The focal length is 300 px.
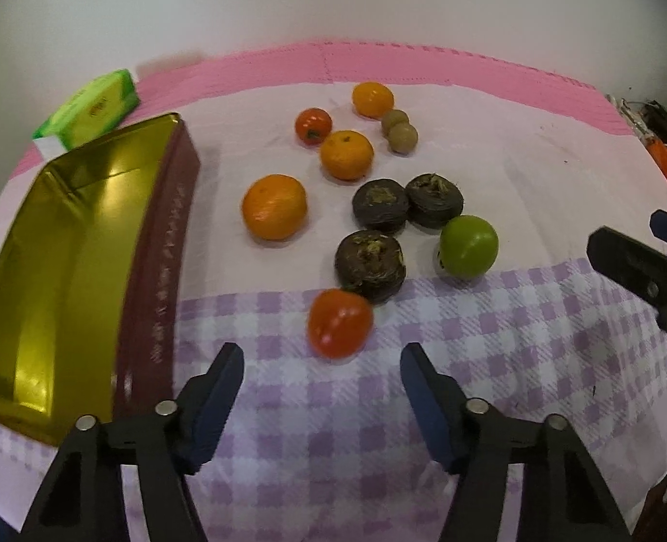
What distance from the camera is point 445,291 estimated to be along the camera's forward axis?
0.168 meters

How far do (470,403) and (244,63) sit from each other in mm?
437

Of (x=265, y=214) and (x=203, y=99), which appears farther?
(x=203, y=99)

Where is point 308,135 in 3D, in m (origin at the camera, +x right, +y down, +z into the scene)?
(-0.019, -0.106, 0.214)

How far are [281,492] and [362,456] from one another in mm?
45

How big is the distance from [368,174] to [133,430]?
20.7cm

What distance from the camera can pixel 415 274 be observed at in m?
0.173

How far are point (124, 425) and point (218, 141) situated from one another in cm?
24.1

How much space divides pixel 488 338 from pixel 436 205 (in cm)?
8.6

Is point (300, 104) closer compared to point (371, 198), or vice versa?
point (371, 198)

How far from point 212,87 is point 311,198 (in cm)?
23.6

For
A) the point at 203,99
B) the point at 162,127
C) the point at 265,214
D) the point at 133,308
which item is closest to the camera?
the point at 133,308

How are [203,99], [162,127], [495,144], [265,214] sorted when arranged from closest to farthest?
[265,214] → [162,127] → [495,144] → [203,99]

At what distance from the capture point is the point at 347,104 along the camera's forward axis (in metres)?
0.260

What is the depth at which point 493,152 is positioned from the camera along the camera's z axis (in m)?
0.232

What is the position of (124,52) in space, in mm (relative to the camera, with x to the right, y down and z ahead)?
(-323, -344, 282)

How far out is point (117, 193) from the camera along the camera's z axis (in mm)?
207

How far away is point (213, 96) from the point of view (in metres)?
0.279

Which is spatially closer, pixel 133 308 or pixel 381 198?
pixel 133 308

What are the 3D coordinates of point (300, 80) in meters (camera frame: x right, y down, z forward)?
(-0.036, -0.217, 0.288)

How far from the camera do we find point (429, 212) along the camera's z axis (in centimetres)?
17.5

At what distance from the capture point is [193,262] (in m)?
0.177

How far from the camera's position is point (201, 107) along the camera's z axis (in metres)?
0.269
